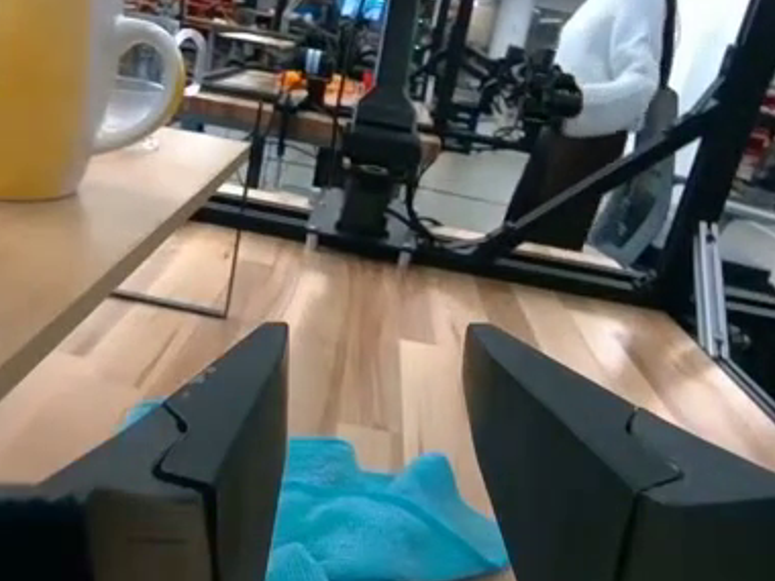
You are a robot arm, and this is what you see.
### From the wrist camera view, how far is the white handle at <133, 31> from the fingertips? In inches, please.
9.4 inches.

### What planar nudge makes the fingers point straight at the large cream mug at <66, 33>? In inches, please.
Left: 4.6 inches, up: 1.7 inches.

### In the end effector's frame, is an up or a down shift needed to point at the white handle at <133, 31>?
Up.

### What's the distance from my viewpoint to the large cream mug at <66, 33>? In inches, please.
10.6 inches.

